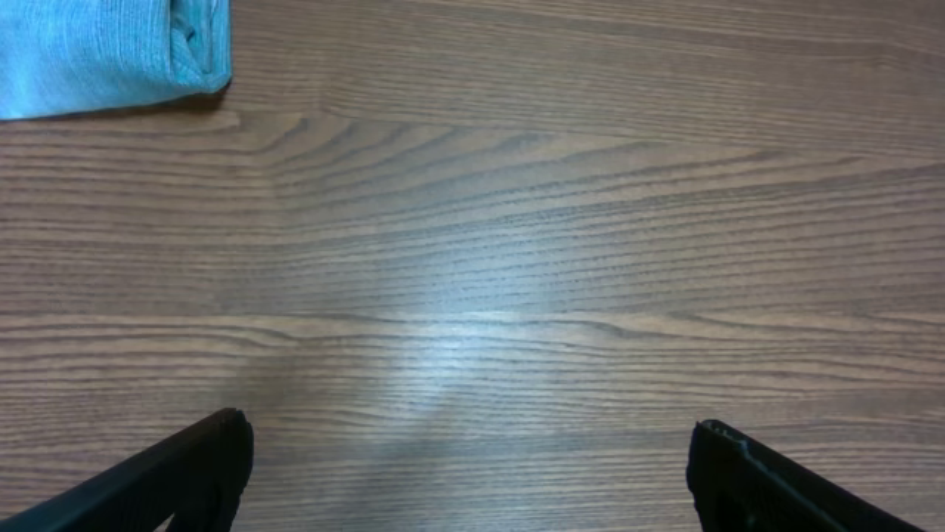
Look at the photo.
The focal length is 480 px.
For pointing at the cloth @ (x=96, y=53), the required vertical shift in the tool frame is up.
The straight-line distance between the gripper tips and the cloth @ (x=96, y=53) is 0.267 metres.
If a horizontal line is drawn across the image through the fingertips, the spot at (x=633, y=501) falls below it.
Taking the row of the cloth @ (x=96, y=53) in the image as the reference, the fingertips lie below it.
